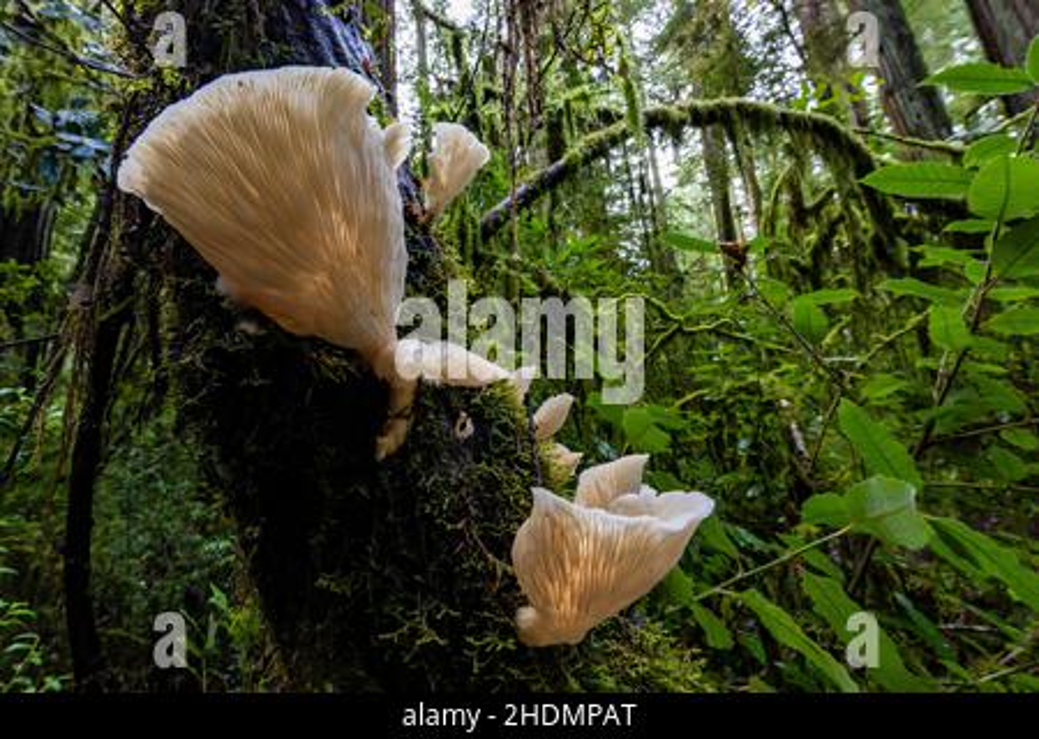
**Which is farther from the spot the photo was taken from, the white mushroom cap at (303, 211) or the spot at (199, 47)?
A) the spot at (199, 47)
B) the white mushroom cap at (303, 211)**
A)

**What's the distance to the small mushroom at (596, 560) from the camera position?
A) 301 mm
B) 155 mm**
A)

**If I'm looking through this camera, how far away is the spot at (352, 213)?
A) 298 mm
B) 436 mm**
A)

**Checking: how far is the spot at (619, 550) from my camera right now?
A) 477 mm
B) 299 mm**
B)

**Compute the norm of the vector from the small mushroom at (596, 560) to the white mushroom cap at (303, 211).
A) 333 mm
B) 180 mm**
B)

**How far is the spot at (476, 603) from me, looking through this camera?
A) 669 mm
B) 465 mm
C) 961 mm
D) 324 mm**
D)

